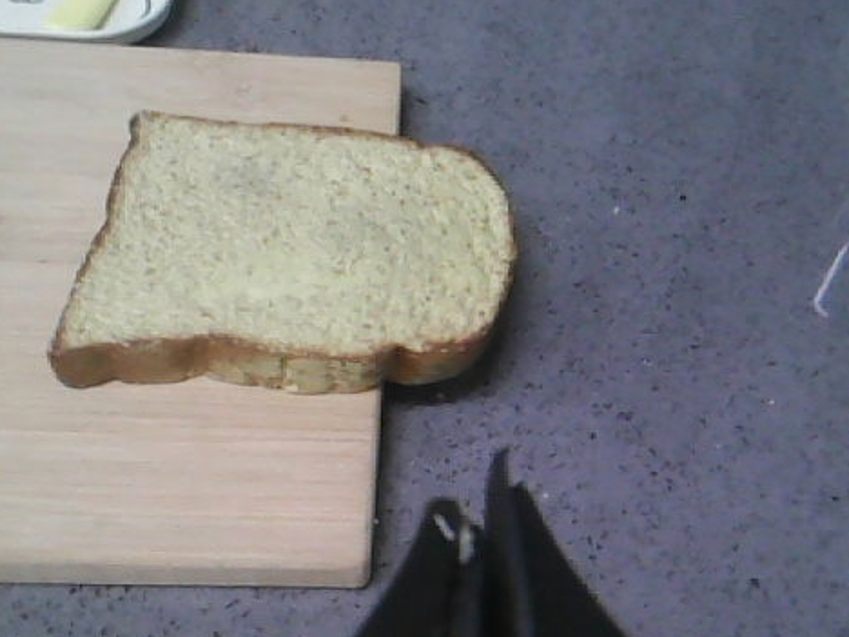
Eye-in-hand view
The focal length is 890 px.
Would you say the bread at 271,254 is wider than 7 cm? Answer yes or no.
yes
distance camera the bread at 271,254
Report lengths in centimeters.
30.1 cm
